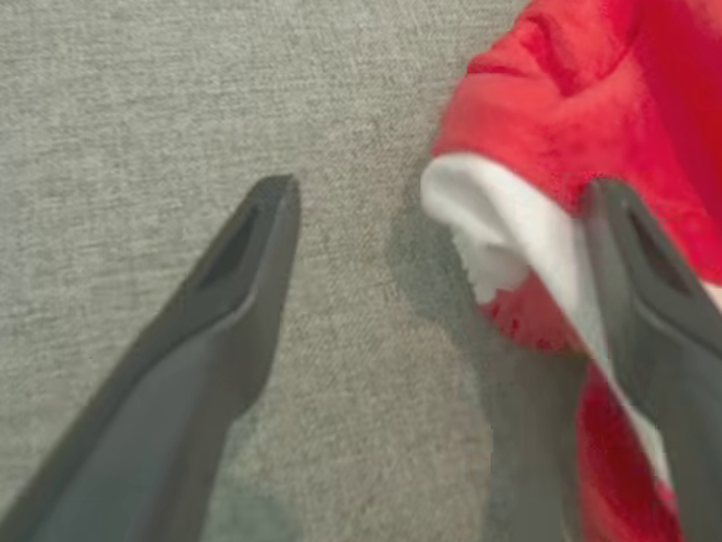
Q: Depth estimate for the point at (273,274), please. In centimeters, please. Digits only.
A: 9.5
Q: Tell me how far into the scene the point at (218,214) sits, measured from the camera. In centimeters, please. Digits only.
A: 12.3
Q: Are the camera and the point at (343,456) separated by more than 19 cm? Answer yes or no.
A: no
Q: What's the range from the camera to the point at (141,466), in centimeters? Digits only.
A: 7.2
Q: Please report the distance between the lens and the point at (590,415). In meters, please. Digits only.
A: 0.114
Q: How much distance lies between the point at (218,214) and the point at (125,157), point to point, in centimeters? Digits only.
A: 1.9
